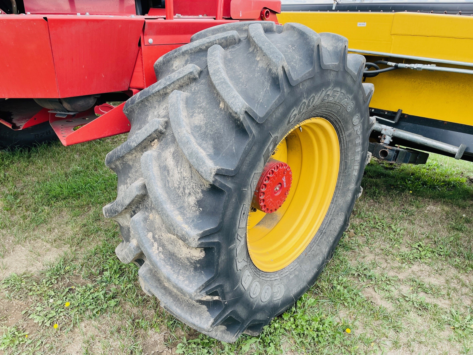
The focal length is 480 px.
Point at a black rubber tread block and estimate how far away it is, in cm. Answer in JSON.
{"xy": [181, 192], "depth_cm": 176.9}
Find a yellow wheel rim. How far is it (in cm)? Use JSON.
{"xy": [302, 197], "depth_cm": 259.5}
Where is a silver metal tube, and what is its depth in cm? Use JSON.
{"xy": [420, 140], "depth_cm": 266.5}
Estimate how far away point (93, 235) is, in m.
2.849
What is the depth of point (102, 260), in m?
2.638
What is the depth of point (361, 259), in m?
2.808
